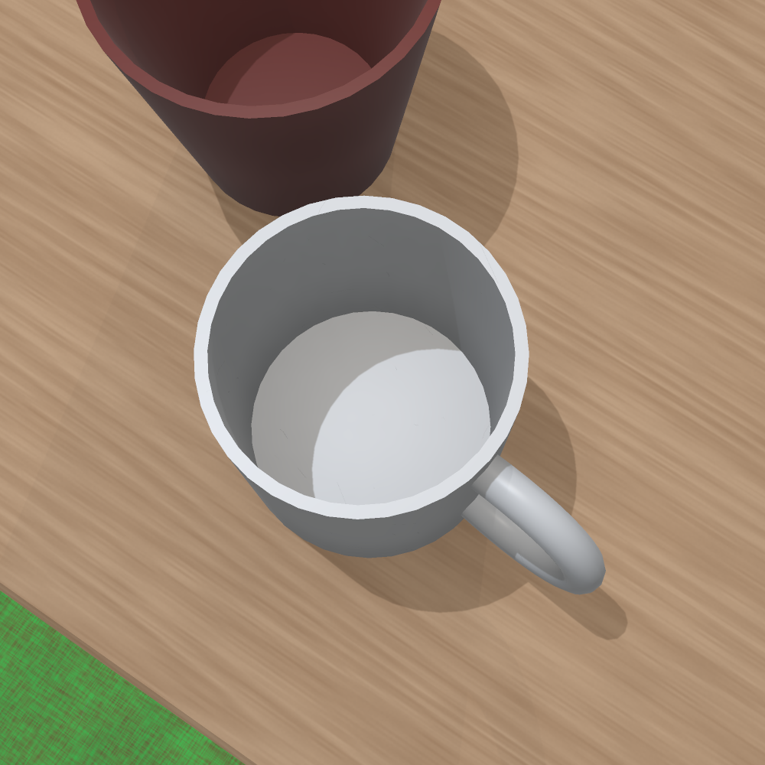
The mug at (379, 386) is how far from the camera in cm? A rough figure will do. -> ~34 centimeters
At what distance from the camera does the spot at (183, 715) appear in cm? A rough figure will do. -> ~32 centimeters
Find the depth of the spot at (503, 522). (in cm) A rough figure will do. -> ~31 centimeters
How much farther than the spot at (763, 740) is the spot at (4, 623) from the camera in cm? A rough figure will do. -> ~88 centimeters
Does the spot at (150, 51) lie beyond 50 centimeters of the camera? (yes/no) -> No
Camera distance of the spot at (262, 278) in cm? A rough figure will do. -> ~28 centimeters
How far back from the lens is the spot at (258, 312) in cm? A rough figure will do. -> ~30 centimeters
